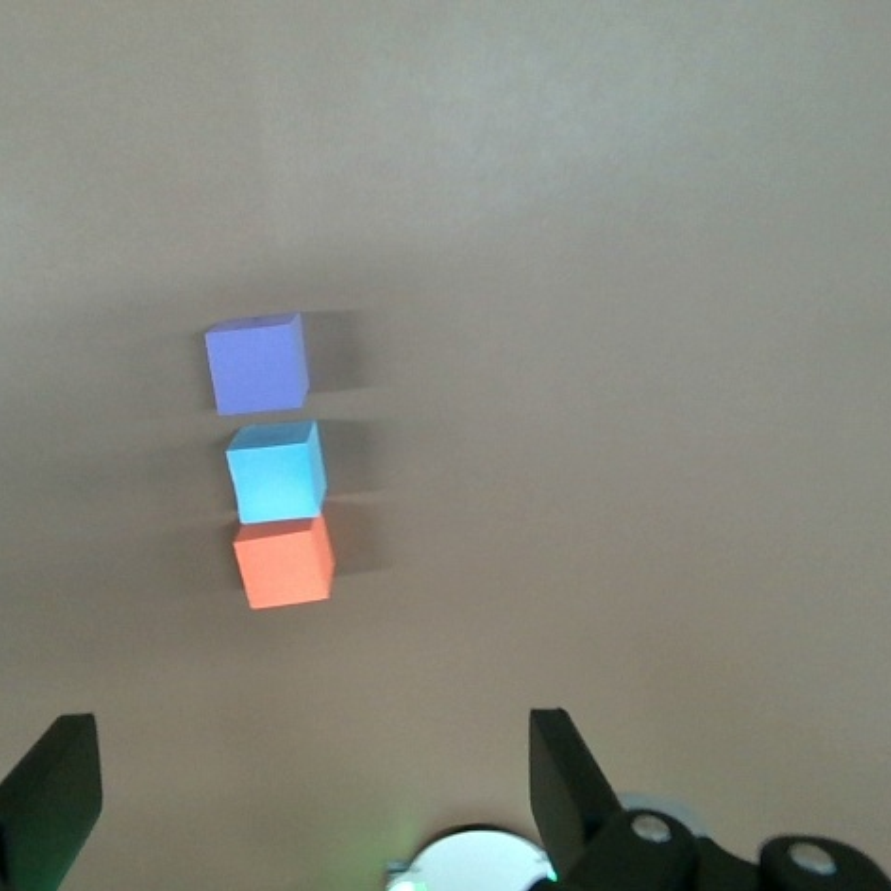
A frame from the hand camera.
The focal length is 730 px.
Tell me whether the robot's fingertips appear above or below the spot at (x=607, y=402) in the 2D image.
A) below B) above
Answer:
A
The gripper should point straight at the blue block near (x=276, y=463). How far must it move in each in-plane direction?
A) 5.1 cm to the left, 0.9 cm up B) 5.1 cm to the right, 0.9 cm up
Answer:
A
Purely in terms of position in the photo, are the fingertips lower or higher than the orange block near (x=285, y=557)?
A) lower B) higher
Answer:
A
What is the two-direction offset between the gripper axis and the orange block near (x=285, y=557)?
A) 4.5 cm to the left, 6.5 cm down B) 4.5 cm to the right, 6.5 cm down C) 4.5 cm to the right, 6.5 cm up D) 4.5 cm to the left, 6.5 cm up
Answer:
A
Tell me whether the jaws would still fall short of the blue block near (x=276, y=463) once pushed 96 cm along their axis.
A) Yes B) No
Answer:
B
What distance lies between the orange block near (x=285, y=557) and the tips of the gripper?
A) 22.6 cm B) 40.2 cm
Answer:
B
